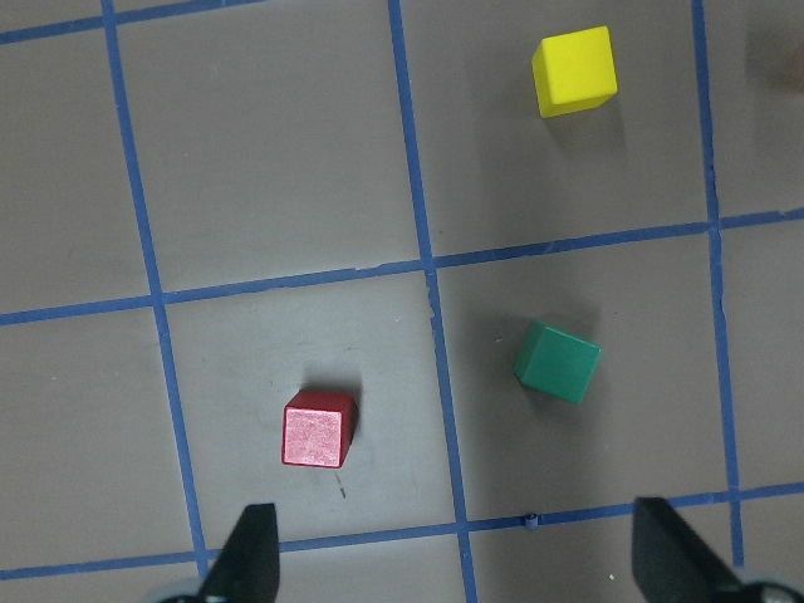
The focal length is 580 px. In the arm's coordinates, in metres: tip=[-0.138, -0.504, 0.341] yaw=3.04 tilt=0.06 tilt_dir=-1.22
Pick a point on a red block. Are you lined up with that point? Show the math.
Red block: at (319, 417)
Where the gripper would land: (434, 347)
Offset right in the image ≈ -0.093 m
Offset up in the image ≈ -0.048 m
Image right, in the arm's axes = (cos(yaw), sin(yaw)) = (cos(3.04), sin(3.04)) = (-0.995, 0.101)
Image up, in the arm's axes = (-sin(yaw), cos(yaw)) = (-0.101, -0.995)
Move = offset right × image right + offset up × image up = -0.093 × (-0.995, 0.101) + (-0.048) × (-0.101, -0.995) = (0.097, 0.038) m
New position = tip + move = (-0.138, -0.504) + (0.097, 0.038) = (-0.041, -0.466) m
Length of the move = √(0.097² + 0.038²) = 0.104 m
Lined up (within 0.02 m)? 0.104 ≥ 0.02, so no
